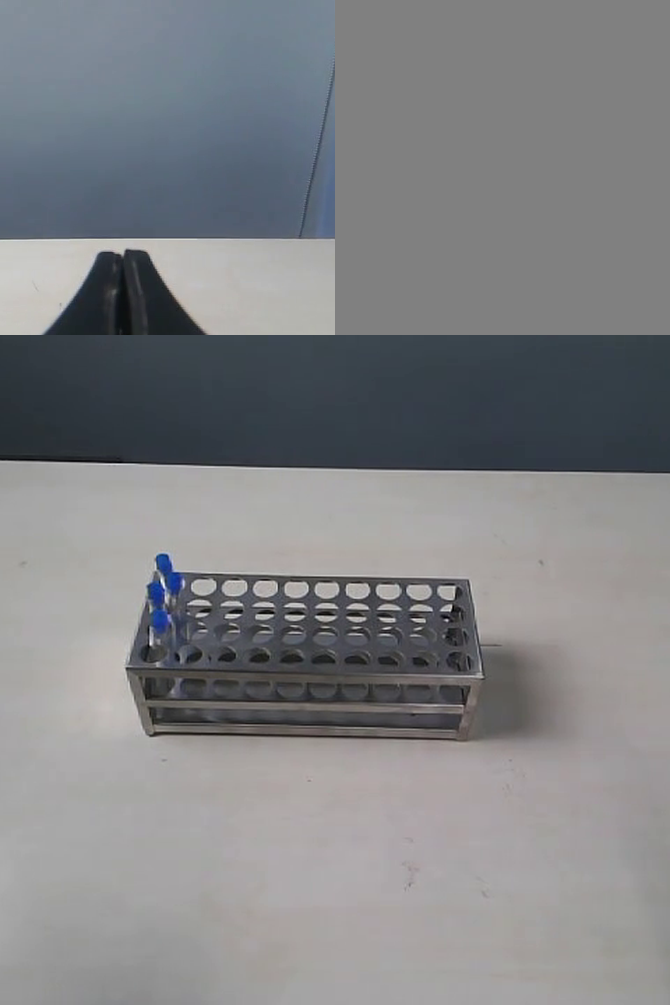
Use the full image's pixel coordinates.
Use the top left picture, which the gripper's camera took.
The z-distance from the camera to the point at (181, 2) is 84.1cm.
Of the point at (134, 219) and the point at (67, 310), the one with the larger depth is the point at (134, 219).
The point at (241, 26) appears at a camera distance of 87.4cm.
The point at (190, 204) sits 97.6cm from the camera.
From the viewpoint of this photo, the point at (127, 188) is 94.1cm away.
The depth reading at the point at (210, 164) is 95.4cm.
